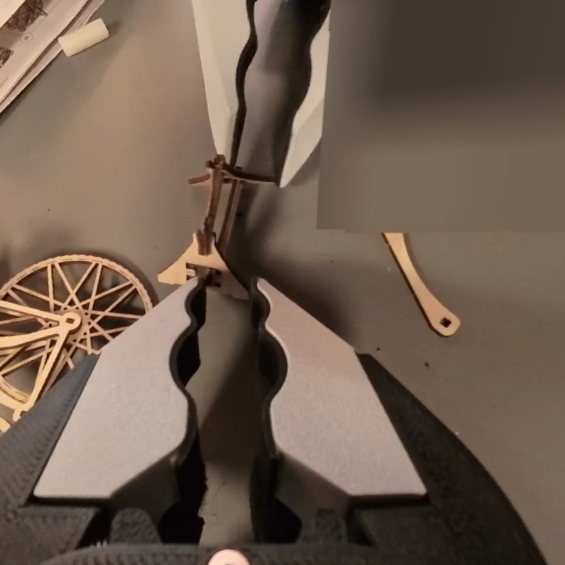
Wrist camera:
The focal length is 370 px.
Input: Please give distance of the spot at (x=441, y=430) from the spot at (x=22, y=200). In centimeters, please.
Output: about 20.4 centimeters
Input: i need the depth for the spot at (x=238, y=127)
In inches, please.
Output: about 6.1 inches
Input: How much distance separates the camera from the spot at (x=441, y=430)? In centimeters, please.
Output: about 7.8 centimeters
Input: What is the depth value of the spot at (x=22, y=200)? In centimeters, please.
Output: about 17.7 centimeters
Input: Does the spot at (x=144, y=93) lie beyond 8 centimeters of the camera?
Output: yes
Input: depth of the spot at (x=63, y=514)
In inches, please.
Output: about 2.1 inches
